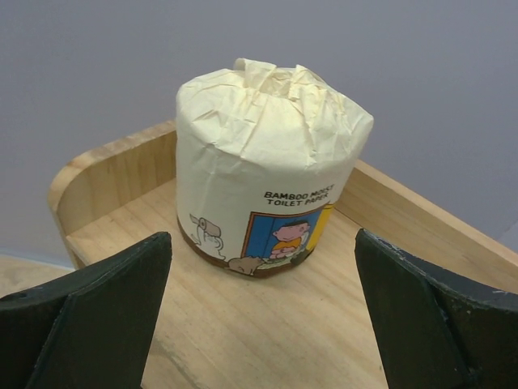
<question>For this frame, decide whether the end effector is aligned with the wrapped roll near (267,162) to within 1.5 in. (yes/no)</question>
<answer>yes</answer>
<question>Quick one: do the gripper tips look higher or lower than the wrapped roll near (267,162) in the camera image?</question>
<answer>lower</answer>
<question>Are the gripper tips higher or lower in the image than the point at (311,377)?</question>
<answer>higher</answer>
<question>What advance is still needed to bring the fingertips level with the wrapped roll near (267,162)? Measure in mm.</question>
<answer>around 35 mm</answer>
